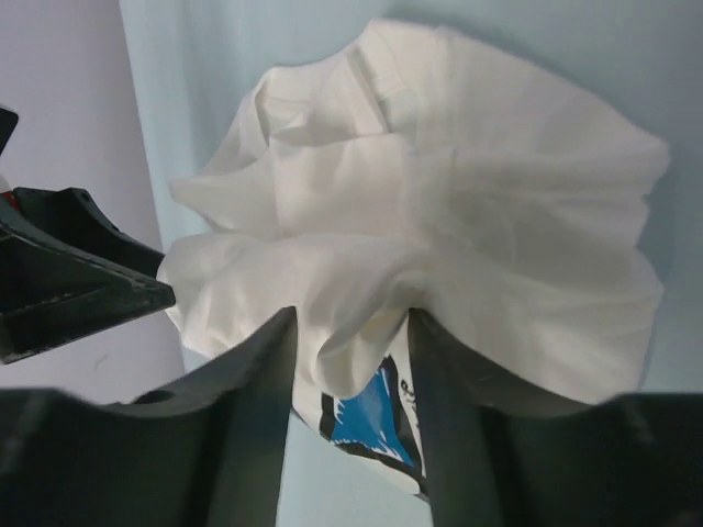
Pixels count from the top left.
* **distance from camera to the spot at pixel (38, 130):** 564 mm.
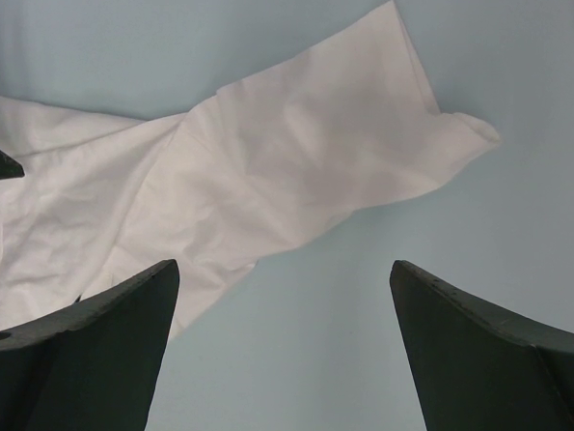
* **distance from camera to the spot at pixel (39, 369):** 67 mm.
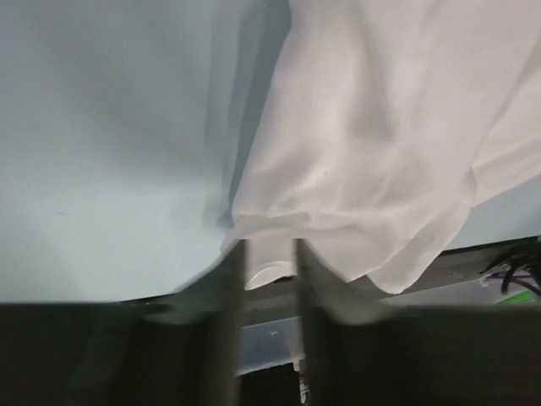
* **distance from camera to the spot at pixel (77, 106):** 110 mm.
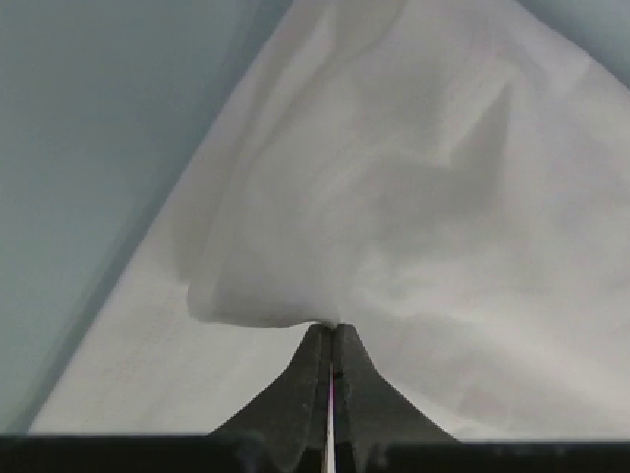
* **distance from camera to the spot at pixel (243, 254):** 158 mm.
